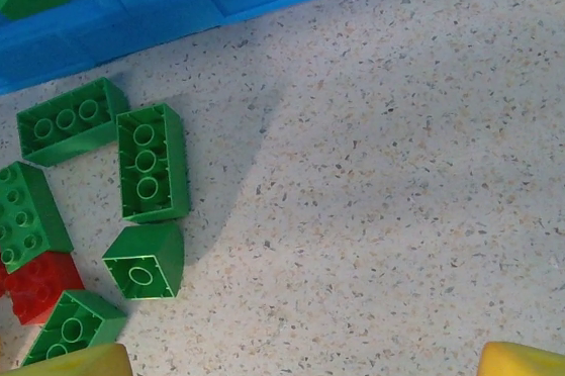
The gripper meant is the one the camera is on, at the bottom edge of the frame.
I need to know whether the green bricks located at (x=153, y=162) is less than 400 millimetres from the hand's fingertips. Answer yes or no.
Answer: Yes
